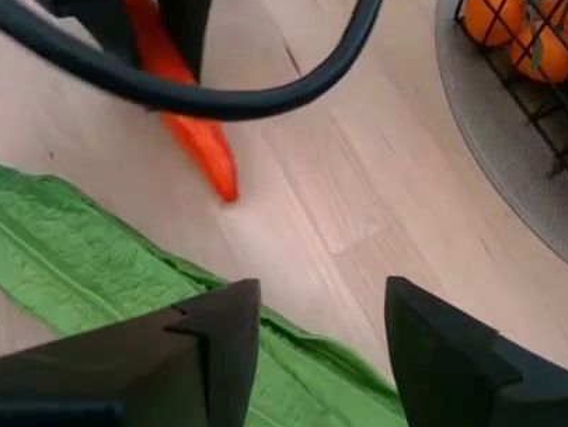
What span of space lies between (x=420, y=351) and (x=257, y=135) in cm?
21.0

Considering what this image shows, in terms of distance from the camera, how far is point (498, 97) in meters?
0.297

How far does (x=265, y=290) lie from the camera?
24.4cm

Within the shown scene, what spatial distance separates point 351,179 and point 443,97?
0.288 ft

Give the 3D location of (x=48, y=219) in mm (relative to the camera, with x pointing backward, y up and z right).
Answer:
(-195, -3, -102)

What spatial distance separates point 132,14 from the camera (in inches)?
9.40

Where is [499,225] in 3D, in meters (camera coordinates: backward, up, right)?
(-0.267, -0.007, 0.128)

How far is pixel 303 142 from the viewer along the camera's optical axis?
276 mm

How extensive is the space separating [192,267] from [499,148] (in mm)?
204

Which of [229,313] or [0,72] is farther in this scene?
[0,72]

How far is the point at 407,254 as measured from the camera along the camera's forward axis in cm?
25.6

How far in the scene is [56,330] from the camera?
19.1 centimetres

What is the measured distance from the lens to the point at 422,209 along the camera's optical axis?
0.875 feet

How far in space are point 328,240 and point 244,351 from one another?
17.1 cm

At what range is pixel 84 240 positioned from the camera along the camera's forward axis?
0.642 feet

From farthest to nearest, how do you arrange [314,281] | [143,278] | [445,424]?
1. [314,281]
2. [143,278]
3. [445,424]

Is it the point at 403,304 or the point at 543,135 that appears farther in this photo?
the point at 543,135

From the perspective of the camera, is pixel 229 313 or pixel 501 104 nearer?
pixel 229 313

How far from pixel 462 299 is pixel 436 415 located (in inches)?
7.49

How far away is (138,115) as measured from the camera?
0.898 ft

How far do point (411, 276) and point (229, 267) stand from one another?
0.102 metres

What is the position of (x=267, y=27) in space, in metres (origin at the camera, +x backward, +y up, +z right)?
(-0.303, 0.124, -0.011)

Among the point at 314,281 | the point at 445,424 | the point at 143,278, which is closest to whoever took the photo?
the point at 445,424
